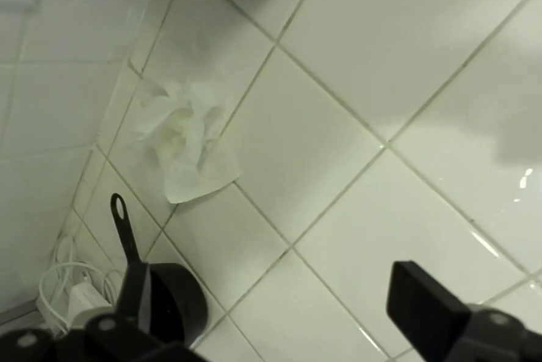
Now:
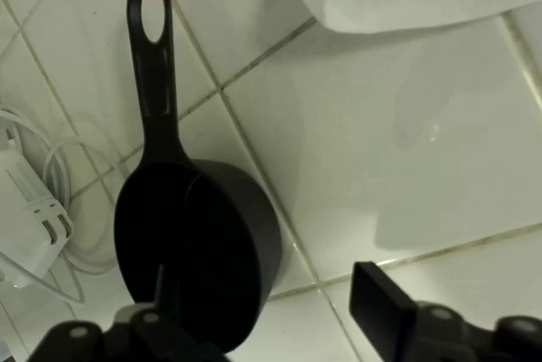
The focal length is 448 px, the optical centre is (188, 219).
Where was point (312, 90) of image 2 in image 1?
[191, 222]
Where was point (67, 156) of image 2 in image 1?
[111, 278]
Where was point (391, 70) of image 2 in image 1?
[211, 209]
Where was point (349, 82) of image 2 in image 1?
[201, 217]
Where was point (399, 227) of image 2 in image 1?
[240, 274]
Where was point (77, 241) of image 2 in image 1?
hidden
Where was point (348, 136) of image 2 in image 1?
[209, 238]
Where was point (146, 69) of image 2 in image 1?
[121, 230]
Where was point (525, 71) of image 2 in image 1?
[247, 201]
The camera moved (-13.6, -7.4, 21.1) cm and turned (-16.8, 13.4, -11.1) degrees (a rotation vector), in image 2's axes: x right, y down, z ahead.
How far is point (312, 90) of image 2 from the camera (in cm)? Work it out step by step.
In image 1: (191, 222)
Lens distortion: small
With the camera's turn undone = (191, 222) rotated by (16.8, -13.4, 11.1) degrees = (95, 75)
Shift in x = 95 − 312 = -217 px
Pixels from centre = 95 − 188 = -93 px
Depth = (focal length × move right − pixels from centre × move ahead) / shift = (448 × (-13.6) − (-93) × 21.1) / (-217) = (-6092.8 − (-1962.3)) / (-217) = -4130.5 / (-217) = 19.0 cm
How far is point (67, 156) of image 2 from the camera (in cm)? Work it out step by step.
In image 1: (111, 278)
Lens distortion: small
With the camera's turn undone = (111, 278) rotated by (16.8, -13.4, 11.1) degrees = (-3, 117)
Shift in x = -3 − 67 = -70 px
Pixels from centre = -3 − 188 = -191 px
Depth = (focal length × move right − pixels from centre × move ahead) / shift = (448 × (-13.6) − (-191) × 21.1) / (-70) = (-6092.8 − (-4030.1)) / (-70) = -2062.7 / (-70) = 29.5 cm
